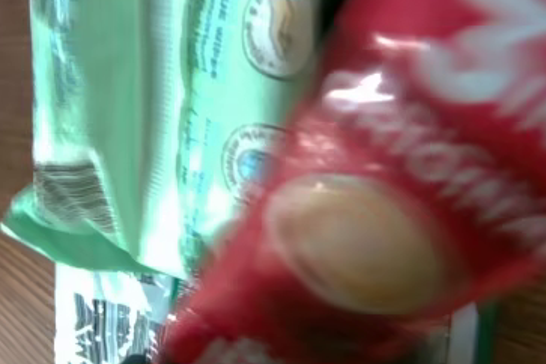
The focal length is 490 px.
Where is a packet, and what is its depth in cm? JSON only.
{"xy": [506, 122], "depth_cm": 5.1}
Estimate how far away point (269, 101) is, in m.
0.07
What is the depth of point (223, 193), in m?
0.07
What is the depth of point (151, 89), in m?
0.08
